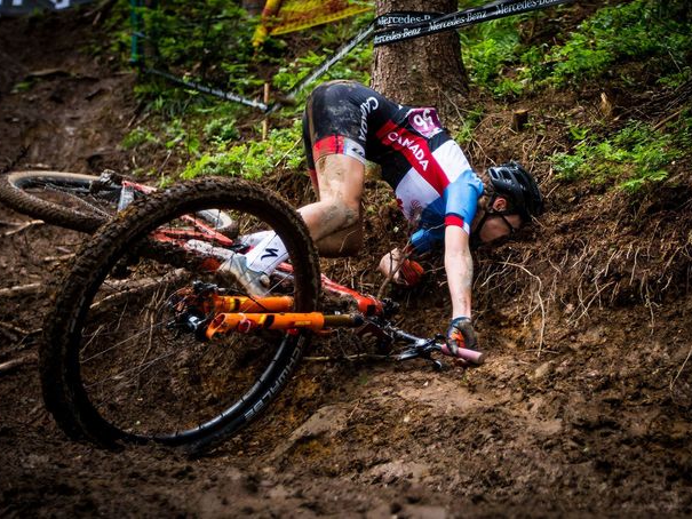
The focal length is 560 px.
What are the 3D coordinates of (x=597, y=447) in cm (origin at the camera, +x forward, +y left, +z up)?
(239, -106, -79)

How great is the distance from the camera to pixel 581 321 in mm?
3307

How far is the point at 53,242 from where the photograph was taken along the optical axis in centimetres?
563

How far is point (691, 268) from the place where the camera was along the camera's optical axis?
3080 millimetres

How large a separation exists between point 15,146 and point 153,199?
6458 mm

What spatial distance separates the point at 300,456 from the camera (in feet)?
9.15

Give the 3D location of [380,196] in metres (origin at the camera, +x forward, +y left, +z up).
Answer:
(4.85, -0.29, 0.54)

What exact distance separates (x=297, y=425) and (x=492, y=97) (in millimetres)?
3514

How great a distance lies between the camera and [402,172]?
3.86m

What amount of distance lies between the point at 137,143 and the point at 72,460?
5464 millimetres

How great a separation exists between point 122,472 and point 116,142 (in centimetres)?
604

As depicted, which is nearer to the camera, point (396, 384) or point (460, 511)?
point (460, 511)

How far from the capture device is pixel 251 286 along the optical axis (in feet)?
9.56

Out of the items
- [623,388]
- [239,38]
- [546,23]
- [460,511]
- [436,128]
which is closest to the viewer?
[460,511]

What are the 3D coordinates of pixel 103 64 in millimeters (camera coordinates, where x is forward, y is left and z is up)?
(9353, 4046, 3254)

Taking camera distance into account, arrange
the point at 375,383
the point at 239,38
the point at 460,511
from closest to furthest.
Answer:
the point at 460,511 → the point at 375,383 → the point at 239,38

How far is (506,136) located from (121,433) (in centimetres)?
368

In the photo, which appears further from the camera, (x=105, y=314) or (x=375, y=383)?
(x=105, y=314)

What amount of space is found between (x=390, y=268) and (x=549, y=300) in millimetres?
1056

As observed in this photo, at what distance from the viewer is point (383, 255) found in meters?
4.50

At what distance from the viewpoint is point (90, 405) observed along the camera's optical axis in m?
2.44

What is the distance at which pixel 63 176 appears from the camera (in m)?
4.56

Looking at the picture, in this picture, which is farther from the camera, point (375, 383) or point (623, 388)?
point (375, 383)
